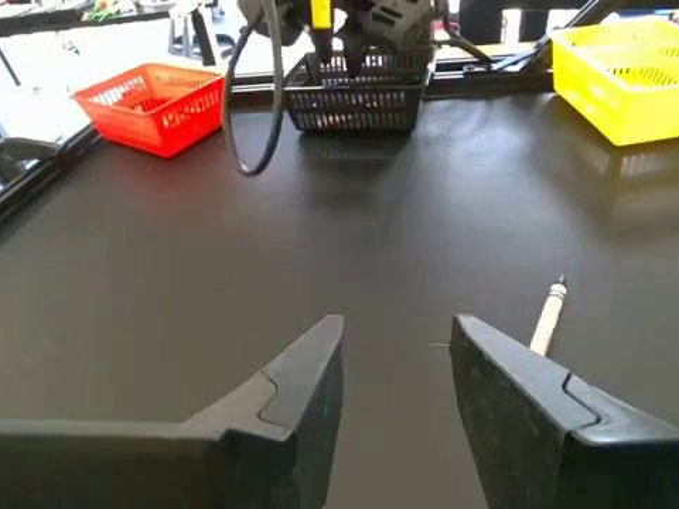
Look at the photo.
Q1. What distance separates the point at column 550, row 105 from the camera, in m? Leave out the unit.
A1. 0.473

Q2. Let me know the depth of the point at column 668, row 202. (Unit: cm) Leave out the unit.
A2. 33.0

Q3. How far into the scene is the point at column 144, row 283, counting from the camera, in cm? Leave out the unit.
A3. 33.3

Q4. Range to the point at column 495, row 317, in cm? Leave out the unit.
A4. 26.9

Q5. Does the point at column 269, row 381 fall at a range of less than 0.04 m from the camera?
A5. no

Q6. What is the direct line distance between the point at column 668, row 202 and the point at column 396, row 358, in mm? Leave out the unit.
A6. 241

